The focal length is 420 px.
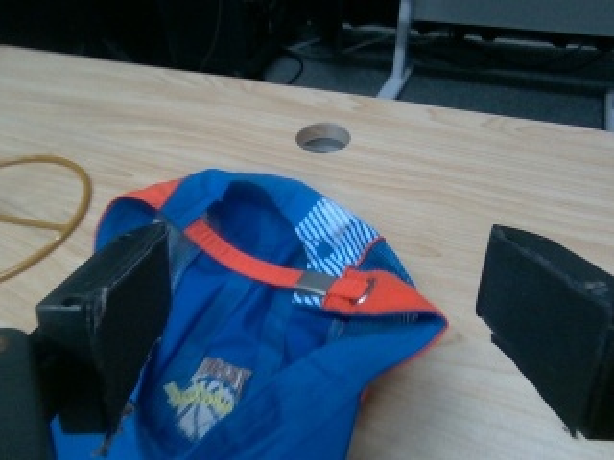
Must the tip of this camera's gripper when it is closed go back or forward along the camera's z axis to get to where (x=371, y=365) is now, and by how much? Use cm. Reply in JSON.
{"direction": "forward", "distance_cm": 7.1}

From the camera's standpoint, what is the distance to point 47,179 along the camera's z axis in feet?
1.178

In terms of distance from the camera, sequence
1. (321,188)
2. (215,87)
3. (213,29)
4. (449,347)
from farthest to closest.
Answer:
1. (213,29)
2. (215,87)
3. (321,188)
4. (449,347)

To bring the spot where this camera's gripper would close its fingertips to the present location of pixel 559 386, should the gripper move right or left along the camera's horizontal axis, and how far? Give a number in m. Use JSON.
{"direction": "right", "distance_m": 0.043}

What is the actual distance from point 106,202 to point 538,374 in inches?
13.06

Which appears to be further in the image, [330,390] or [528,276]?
[330,390]

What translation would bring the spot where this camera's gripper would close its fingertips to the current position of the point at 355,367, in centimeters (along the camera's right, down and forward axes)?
(1.9, 5.4, 7.2)

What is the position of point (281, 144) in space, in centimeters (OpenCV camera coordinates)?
(-2.4, -7.8, 38.3)

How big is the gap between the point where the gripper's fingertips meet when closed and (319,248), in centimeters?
14.0

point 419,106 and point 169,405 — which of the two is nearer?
point 169,405

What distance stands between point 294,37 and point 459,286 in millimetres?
2014

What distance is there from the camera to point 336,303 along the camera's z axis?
21.9 cm

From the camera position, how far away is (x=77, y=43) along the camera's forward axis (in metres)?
1.372

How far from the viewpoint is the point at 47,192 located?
34.6 cm

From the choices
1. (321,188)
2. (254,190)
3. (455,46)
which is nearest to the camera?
(254,190)

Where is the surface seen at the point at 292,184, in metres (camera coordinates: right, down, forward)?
(-0.010, -0.029, 0.269)

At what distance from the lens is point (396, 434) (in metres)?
0.205

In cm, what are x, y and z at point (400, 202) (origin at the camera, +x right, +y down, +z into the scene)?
(7.0, -2.1, 32.2)

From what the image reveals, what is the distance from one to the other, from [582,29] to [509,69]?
0.380 metres

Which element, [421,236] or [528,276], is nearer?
[528,276]

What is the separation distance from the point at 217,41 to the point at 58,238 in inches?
56.67

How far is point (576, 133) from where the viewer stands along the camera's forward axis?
37.5 centimetres

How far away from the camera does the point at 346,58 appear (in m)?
1.882

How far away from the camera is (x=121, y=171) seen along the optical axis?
1.190 feet

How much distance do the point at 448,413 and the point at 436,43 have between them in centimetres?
201.0

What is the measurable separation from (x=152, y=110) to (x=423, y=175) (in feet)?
0.943

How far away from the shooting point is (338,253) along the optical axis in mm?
253
